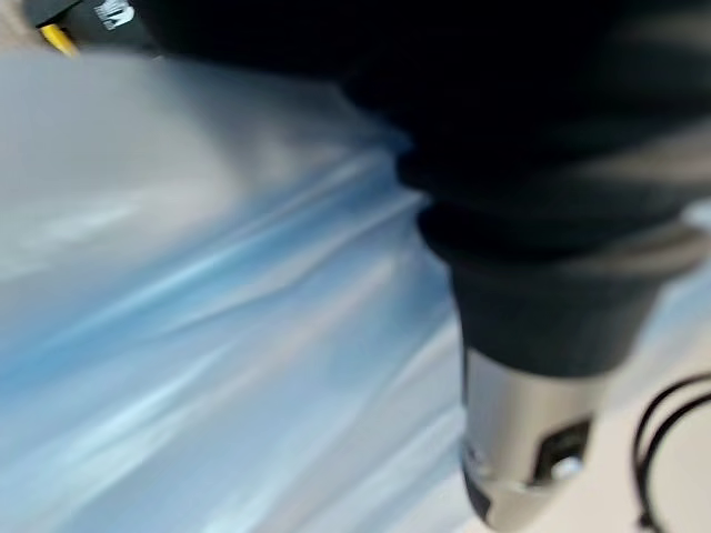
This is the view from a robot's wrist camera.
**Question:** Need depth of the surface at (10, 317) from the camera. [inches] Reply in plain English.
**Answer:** From the lens, the surface at (10, 317) is about 6.6 in away.

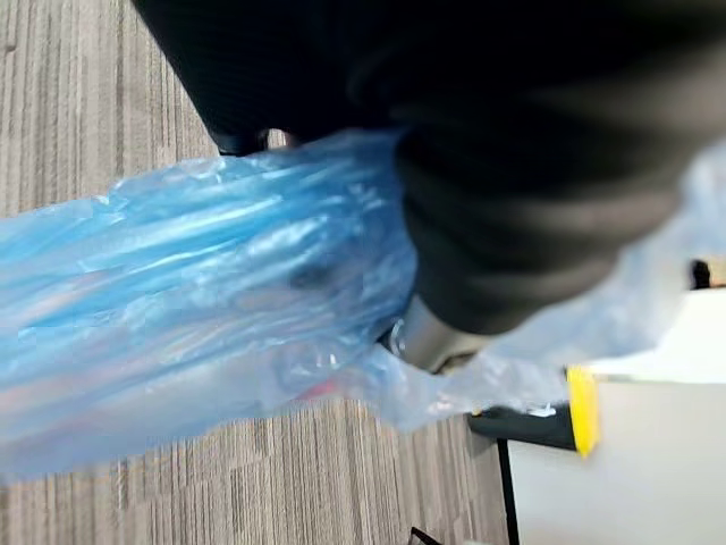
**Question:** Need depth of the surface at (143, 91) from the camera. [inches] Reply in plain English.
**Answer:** From the lens, the surface at (143, 91) is about 22.6 in away.

